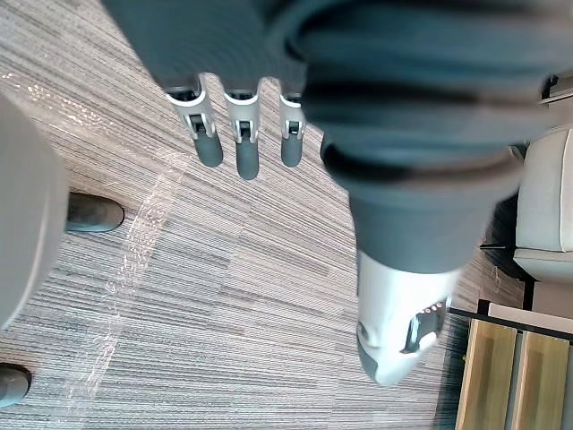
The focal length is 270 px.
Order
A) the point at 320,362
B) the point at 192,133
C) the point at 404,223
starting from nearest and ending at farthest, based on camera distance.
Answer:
the point at 404,223
the point at 192,133
the point at 320,362

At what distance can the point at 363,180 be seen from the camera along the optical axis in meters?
0.06

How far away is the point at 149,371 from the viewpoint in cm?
54.3

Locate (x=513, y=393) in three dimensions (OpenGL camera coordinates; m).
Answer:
(0.831, -0.646, -1.014)

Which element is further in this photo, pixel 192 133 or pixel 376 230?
pixel 192 133

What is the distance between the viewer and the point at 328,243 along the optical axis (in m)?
0.81

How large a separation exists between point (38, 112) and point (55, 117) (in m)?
0.02

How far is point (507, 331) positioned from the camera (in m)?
1.12

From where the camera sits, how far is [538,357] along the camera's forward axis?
1014 mm

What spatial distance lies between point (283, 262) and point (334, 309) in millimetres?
244

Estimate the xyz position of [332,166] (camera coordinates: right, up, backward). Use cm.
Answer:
(1.0, 1.4, -6.9)

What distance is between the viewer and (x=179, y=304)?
0.57 m

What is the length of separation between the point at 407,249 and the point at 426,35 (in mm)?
43

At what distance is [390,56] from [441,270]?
0.05m

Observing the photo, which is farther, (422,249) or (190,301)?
(190,301)

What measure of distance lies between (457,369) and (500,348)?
0.22 m

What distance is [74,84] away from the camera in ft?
1.52

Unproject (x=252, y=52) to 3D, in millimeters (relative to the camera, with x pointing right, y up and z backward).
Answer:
(-10, 40, -64)

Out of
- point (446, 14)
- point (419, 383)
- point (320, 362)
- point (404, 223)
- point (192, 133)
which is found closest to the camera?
point (446, 14)

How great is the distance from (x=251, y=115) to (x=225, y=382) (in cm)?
67.1

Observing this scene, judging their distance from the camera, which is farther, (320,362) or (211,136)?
(320,362)

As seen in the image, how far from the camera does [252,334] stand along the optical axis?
672 millimetres

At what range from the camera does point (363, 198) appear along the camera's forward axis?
6.4 cm
